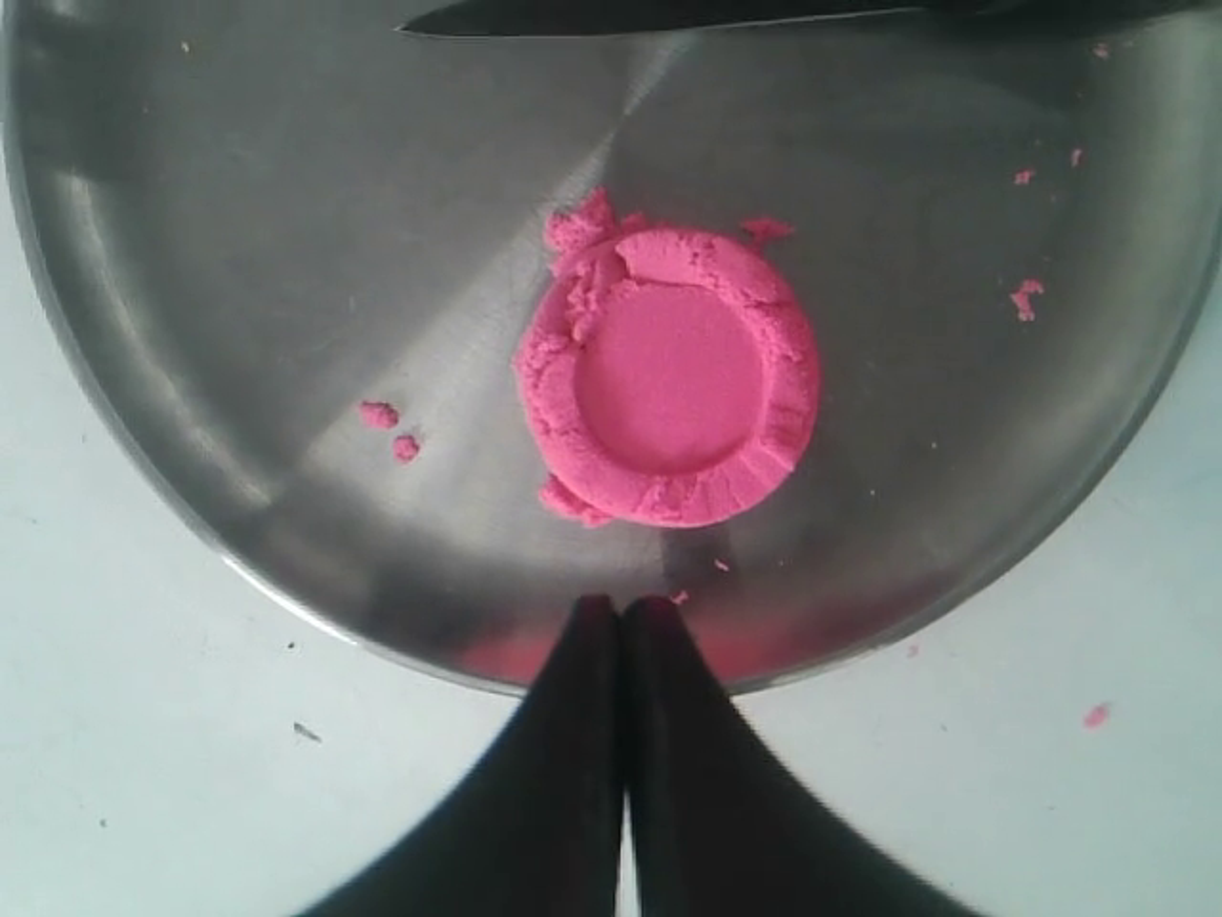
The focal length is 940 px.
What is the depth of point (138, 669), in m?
0.23
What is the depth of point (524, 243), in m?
0.21
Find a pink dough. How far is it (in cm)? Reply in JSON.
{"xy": [665, 375], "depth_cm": 19.3}
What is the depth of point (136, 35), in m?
0.21
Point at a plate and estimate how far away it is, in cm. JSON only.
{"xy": [230, 230], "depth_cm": 21.6}
